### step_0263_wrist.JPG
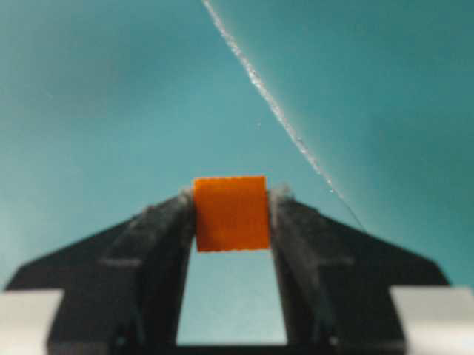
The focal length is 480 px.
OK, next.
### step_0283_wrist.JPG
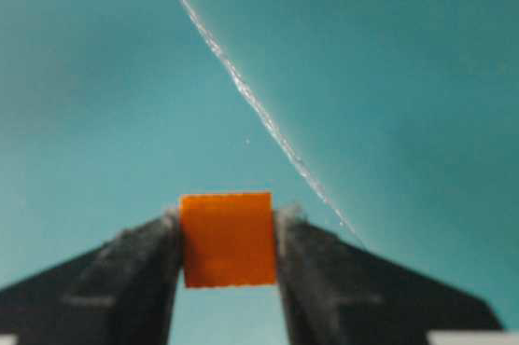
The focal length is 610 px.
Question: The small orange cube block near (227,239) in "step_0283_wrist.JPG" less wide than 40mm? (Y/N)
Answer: Y

